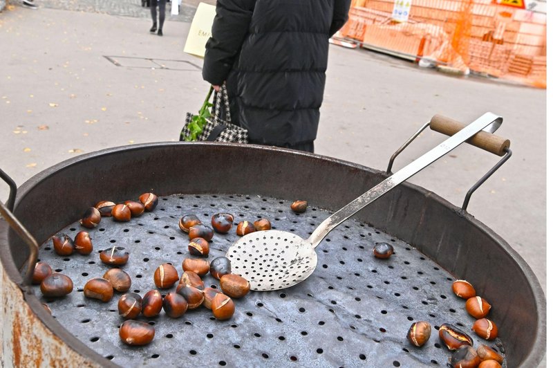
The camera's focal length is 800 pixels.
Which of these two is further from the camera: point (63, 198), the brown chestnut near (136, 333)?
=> It's point (63, 198).
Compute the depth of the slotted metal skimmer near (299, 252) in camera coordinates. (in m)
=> Approximately 0.925 m.
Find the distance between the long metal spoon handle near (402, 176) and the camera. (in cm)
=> 92.7 cm, roughly.
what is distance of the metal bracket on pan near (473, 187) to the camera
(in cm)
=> Its depth is about 92.9 cm.
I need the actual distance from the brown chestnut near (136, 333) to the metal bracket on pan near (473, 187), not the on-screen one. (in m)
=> Looks like 0.424 m.
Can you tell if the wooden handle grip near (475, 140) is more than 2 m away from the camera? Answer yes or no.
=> No
